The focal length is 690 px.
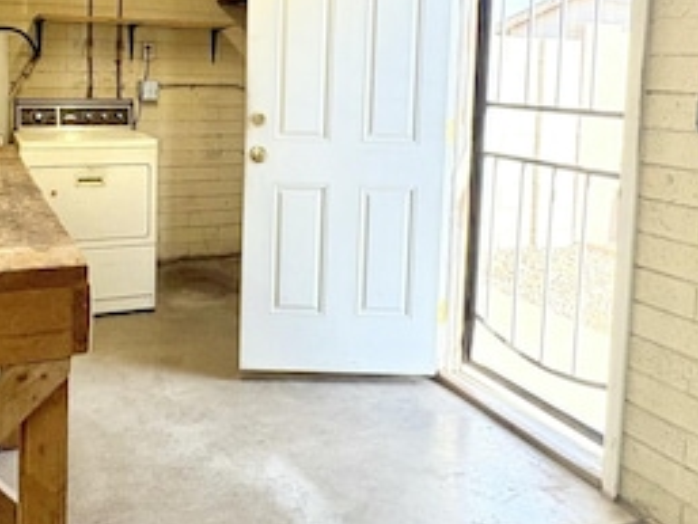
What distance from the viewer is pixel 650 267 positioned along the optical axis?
2.05 meters

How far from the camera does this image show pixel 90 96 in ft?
12.7

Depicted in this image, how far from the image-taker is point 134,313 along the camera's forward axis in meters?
3.45

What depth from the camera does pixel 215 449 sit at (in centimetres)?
231

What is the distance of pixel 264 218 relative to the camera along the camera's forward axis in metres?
2.73

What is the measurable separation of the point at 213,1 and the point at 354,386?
2.57 meters

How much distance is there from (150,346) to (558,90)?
2.01m

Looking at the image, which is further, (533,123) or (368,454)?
(533,123)

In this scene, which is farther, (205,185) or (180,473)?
(205,185)

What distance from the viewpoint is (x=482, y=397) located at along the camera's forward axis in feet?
9.28

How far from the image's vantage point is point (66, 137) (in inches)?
130

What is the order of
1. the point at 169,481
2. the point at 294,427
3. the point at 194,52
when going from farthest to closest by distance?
the point at 194,52 > the point at 294,427 > the point at 169,481

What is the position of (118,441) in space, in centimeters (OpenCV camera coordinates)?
(-76, 55, 229)

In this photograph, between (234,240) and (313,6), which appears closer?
(313,6)

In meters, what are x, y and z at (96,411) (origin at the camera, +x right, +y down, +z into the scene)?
(-0.90, 0.50, 2.46)

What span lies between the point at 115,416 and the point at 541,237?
1789 mm

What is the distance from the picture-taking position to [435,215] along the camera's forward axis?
2.82 metres

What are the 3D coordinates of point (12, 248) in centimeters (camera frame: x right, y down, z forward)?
(-59, -3, 114)

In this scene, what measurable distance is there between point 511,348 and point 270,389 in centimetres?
104

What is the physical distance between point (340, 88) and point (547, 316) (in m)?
1.25

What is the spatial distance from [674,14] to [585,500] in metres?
1.37

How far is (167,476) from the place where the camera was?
2137 mm

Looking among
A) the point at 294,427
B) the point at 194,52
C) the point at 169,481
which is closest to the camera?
the point at 169,481
